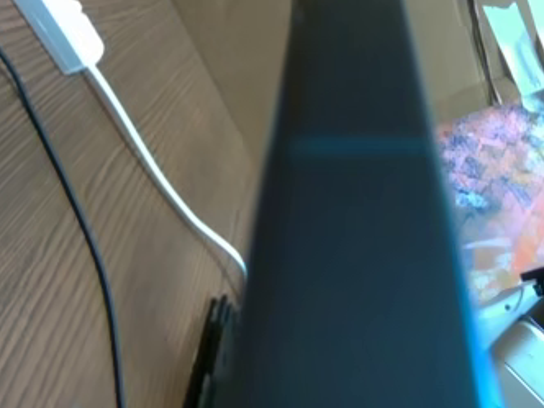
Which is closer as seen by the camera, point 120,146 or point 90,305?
point 90,305

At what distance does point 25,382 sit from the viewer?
357mm

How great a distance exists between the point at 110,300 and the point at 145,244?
9.2 centimetres

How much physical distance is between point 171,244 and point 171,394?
0.534ft

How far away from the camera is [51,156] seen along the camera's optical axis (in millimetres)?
461

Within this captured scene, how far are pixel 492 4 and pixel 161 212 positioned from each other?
24.75 inches

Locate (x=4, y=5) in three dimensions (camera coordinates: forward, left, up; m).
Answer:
(0.471, 0.216, 0.161)

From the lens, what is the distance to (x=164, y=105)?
2.310ft

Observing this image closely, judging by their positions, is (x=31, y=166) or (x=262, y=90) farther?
(x=262, y=90)

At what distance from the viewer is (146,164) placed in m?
0.607

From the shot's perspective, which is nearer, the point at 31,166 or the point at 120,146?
the point at 31,166

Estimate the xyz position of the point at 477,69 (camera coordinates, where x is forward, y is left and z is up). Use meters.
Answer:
(0.889, -0.356, 0.234)

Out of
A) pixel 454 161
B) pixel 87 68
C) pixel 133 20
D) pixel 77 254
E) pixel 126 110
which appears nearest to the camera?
pixel 77 254

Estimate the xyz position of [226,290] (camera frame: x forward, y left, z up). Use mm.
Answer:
(682, 54, -109)

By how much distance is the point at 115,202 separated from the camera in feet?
1.717

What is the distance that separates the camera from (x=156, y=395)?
0.475 metres

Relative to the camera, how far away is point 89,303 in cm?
43.8

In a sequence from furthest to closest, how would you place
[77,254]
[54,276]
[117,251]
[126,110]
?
[126,110]
[117,251]
[77,254]
[54,276]

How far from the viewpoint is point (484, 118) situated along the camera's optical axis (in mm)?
936

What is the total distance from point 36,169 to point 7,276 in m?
0.098

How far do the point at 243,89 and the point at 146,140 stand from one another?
34.4 centimetres

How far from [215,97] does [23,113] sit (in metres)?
0.481

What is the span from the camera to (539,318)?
23.5 centimetres
